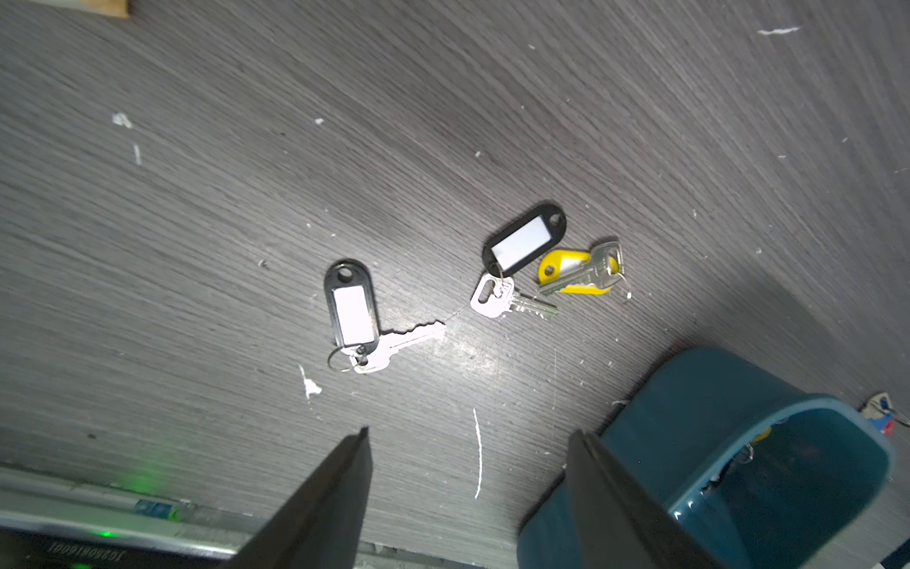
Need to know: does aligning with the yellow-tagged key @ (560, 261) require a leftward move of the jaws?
No.
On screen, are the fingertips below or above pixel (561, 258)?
The fingertips appear below pixel (561, 258) in the image.
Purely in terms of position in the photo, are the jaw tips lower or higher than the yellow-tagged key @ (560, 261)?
In the photo, the jaw tips appear lower than the yellow-tagged key @ (560, 261).
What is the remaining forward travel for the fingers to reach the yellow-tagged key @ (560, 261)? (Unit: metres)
Around 0.097 metres to go.
